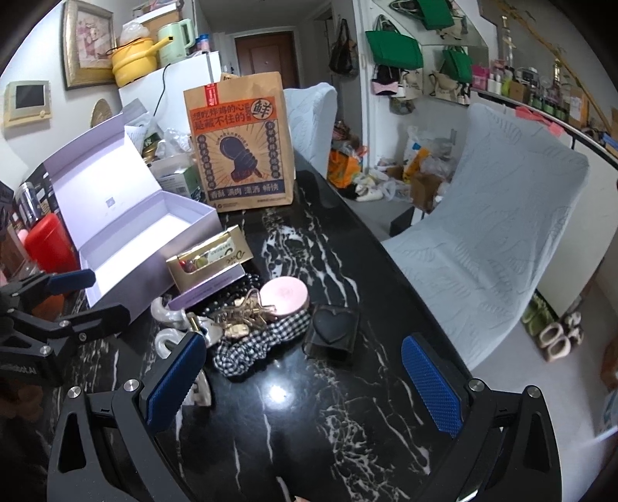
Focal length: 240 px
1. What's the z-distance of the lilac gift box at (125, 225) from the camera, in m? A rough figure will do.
0.38m
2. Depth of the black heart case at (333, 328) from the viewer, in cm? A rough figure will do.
19cm
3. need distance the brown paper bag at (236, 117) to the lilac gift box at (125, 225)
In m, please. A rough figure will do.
0.30m
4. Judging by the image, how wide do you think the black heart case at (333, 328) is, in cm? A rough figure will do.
4cm
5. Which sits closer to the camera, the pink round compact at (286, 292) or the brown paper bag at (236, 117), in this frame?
the pink round compact
